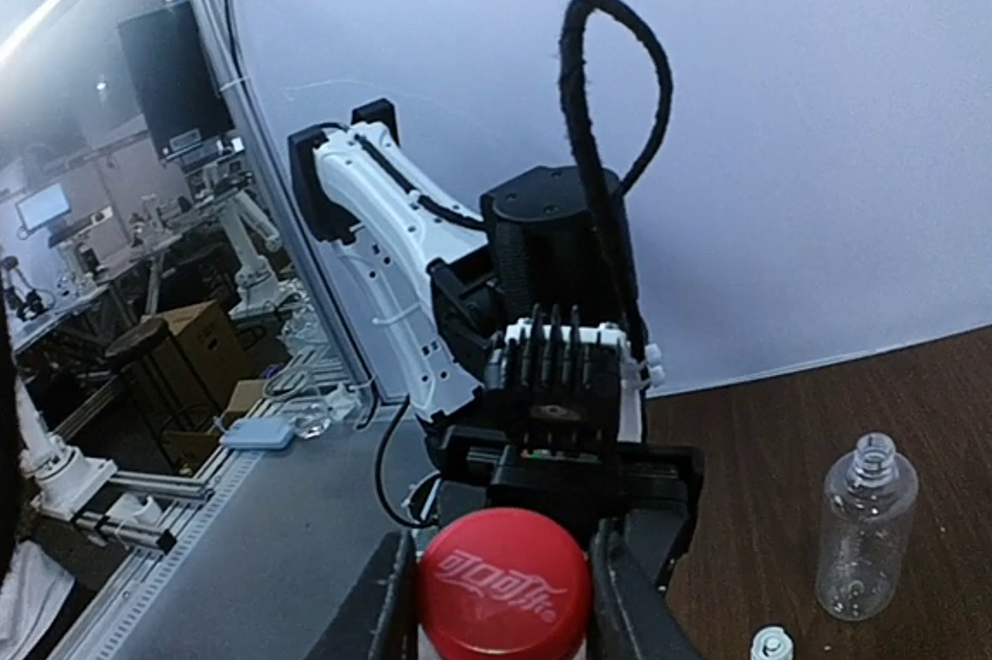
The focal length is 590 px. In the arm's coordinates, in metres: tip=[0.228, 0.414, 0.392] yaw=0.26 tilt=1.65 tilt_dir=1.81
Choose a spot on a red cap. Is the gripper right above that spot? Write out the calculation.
Red cap: at (505, 583)
Where the gripper would land: (501, 564)
Error right in the image ≈ 0.001 m
Error up in the image ≈ -0.007 m
Image right, in the arm's axes = (cos(yaw), sin(yaw)) = (cos(0.26), sin(0.26)) = (0.966, 0.257)
Image up, in the arm's axes = (-sin(yaw), cos(yaw)) = (-0.257, 0.966)
Move = error right * image right + error up * image up = 0.001 * (0.966, 0.257) + (-0.007) * (-0.257, 0.966) = (0.003, -0.007) m
New position = tip + move = (0.228, 0.414) + (0.003, -0.007) = (0.231, 0.407) m
Distance to move = sqrt(0.003^2 + (-0.007)^2) = 0.008 m
Lined up (within 0.02 m)? 0.008 < 0.02, so yes
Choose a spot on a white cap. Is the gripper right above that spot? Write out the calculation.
White cap: at (773, 638)
Where the gripper would land: (501, 564)
Error right in the image ≈ 0.111 m
Error up in the image ≈ 0.155 m, ignoring height (the point only appears below the landing spot because of the viewpoint)
Image right, in the arm's axes = (cos(yaw), sin(yaw)) = (cos(0.26), sin(0.26)) = (0.966, 0.257)
Image up, in the arm's axes = (-sin(yaw), cos(yaw)) = (-0.257, 0.966)
Move = error right * image right + error up * image up = 0.111 * (0.966, 0.257) + 0.155 * (-0.257, 0.966) = (0.067, 0.178) m
New position = tip + move = (0.228, 0.414) + (0.067, 0.178) = (0.295, 0.592) m
Distance to move = sqrt(0.067^2 + 0.178^2) = 0.190 m
Lined up (within 0.02 m)? 0.190 >= 0.02, so no
